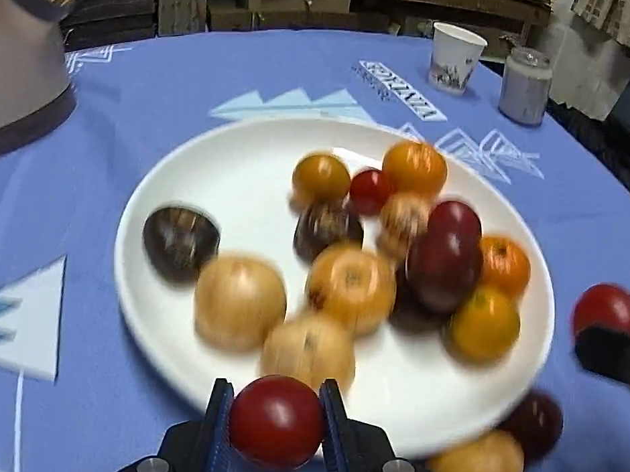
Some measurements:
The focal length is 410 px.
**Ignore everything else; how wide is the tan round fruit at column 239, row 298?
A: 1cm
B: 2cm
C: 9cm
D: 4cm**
D

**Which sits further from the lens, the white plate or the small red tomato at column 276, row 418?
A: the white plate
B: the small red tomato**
A

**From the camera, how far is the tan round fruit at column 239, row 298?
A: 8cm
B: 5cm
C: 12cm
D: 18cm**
D

